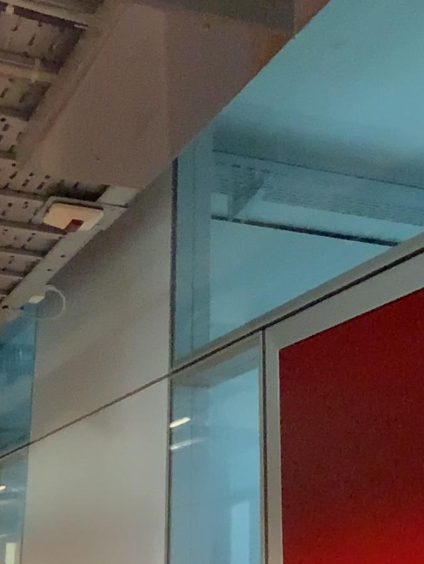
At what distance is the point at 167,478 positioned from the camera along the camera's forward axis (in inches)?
86.9

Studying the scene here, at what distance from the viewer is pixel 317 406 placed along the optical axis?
5.39ft

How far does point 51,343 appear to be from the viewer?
3266 mm

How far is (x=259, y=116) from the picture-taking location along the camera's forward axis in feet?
8.56

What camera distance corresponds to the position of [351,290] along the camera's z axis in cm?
157

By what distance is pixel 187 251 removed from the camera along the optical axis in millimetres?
2344

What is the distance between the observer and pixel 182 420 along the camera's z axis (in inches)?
88.3

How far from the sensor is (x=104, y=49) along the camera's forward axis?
1.09 metres

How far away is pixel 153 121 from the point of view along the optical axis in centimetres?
126
